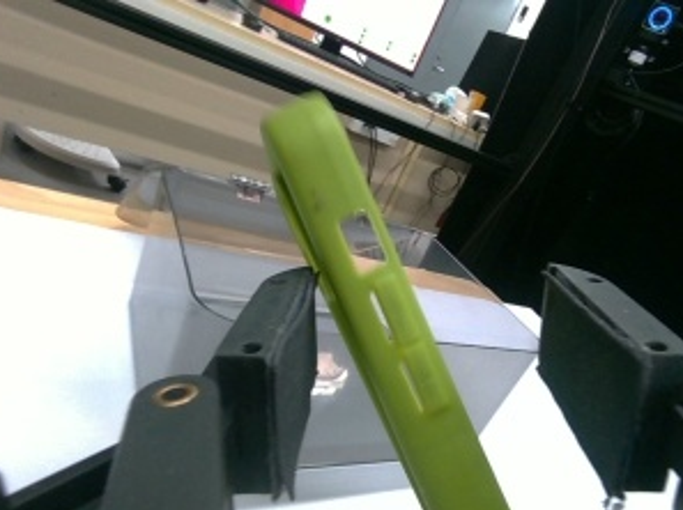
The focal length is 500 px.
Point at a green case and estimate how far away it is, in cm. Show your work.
Pixel: (320, 182)
Opposite edges: (350, 350), (424, 318)
Apparent size = √((424 − 350)² + (350 − 318)²) = 81 px
Actual size ≈ 1.5 cm
Distance = focal length × actual size / apparent size = 500 × 1.5 / 81 = 9.3 cm
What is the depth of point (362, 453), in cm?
29.5
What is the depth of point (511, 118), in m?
1.485
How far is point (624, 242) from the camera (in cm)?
145.3
